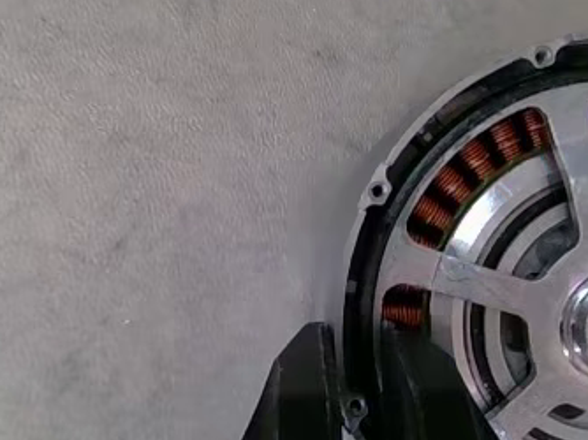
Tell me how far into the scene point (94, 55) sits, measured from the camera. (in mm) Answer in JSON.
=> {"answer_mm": 118}
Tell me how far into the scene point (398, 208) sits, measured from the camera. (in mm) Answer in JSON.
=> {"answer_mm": 101}
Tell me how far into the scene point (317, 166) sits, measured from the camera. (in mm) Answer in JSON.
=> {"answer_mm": 128}
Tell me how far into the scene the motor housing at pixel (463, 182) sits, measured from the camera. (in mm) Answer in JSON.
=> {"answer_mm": 102}
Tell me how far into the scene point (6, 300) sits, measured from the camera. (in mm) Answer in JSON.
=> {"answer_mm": 113}
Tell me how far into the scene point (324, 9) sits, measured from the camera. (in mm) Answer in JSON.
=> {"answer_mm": 131}
